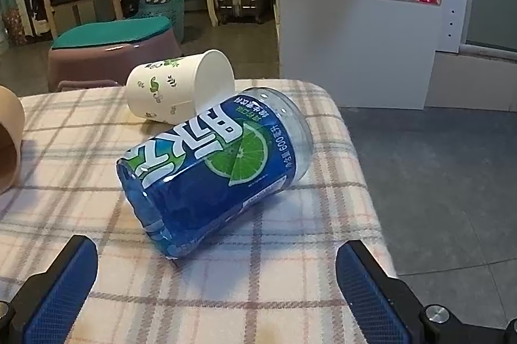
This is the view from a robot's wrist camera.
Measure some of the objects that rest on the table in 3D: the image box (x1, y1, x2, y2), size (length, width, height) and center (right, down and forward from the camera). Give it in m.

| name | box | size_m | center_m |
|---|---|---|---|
| blue plastic bottle | [117, 88, 313, 258] | [0.107, 0.047, 0.066] | [-0.020, 0.006, 0.200] |

